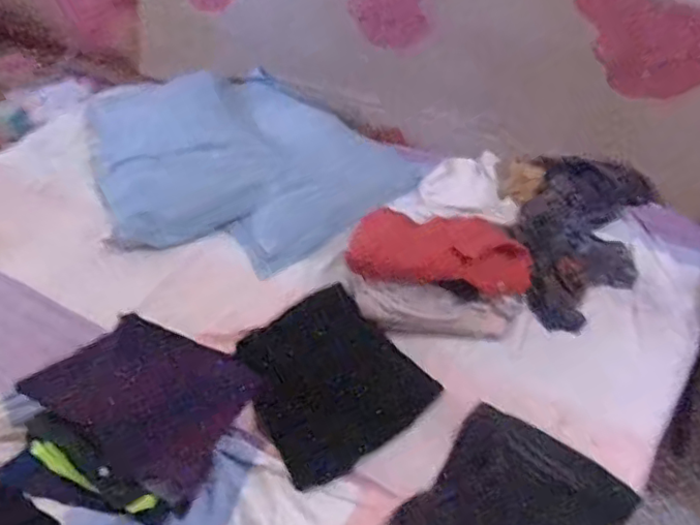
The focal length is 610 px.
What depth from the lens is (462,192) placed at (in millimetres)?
1364

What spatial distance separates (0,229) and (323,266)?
0.881m

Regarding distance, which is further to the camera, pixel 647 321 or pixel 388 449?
pixel 647 321

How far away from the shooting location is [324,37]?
1.698 metres

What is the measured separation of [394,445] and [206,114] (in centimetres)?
103.7

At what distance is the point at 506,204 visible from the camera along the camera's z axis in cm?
131.8

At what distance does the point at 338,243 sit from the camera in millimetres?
1322

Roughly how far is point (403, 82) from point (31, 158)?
3.633ft

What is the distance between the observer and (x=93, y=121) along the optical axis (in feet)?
5.507

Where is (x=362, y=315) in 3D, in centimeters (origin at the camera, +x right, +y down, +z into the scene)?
(2.2, 9.5, 109.3)

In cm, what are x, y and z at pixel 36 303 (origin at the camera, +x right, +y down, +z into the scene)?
(-64.9, 8.5, 126.9)

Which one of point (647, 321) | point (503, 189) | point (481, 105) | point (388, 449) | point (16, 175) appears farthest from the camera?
point (16, 175)

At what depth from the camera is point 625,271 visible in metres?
1.178

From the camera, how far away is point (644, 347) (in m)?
1.108

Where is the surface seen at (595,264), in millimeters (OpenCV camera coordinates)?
(474, 3, 1186)

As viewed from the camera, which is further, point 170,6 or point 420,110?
point 170,6

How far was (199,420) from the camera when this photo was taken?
0.977 meters

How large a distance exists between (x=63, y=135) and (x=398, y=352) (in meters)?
1.343

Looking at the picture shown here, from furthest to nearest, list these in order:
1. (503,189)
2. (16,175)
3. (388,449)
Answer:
(16,175) → (503,189) → (388,449)

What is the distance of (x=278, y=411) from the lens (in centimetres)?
101.4

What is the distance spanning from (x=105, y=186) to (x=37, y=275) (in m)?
0.282

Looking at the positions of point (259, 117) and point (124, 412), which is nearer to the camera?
point (124, 412)

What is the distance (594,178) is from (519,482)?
73.5 cm
